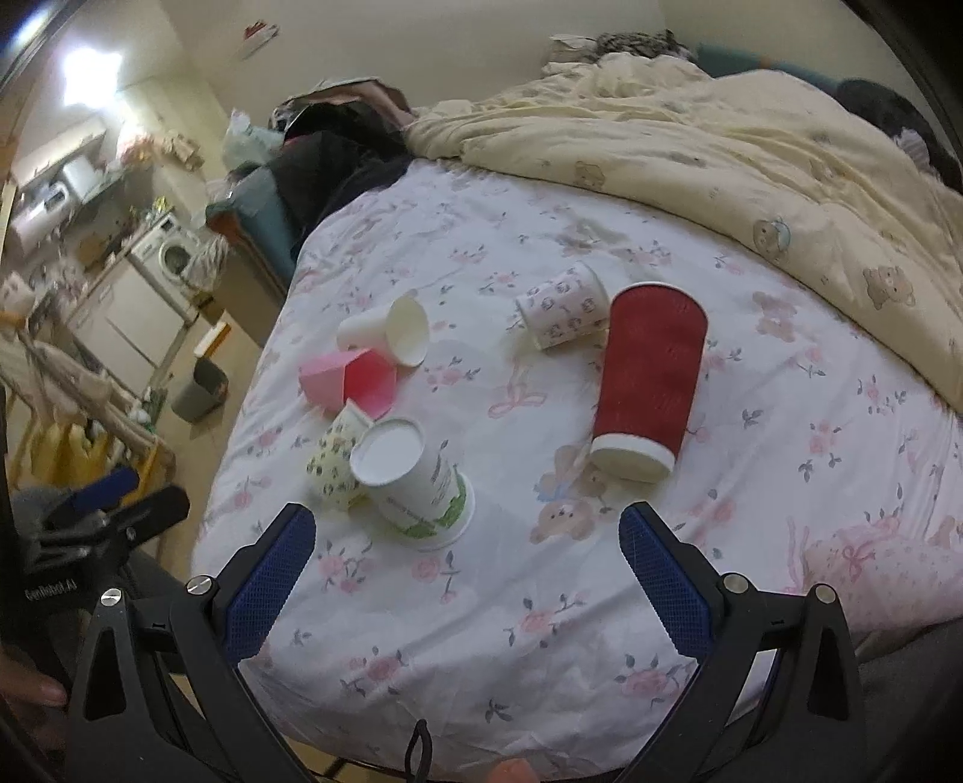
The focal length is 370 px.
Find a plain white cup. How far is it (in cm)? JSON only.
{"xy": [389, 329], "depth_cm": 33.6}
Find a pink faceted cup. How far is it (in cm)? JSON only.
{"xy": [349, 380], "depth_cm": 31.2}
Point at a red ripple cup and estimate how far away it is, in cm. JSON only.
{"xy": [650, 380], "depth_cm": 22.3}
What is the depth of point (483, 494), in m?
0.273
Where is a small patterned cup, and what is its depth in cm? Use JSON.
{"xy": [563, 308], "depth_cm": 29.7}
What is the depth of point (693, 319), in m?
0.230
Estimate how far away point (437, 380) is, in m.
0.360
